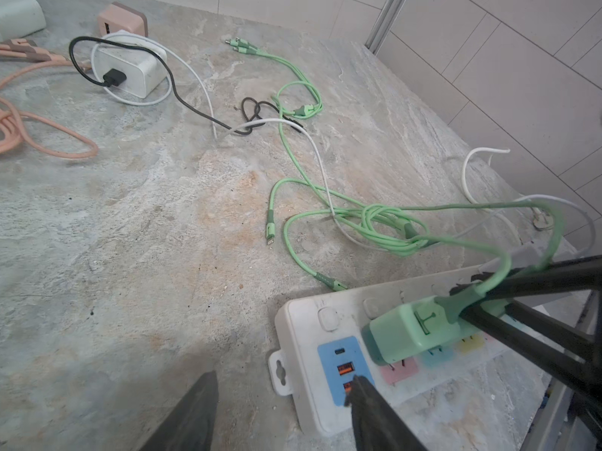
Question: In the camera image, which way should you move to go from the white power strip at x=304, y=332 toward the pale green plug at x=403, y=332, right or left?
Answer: Right.

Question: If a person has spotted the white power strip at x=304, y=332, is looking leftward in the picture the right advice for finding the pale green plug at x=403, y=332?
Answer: No.

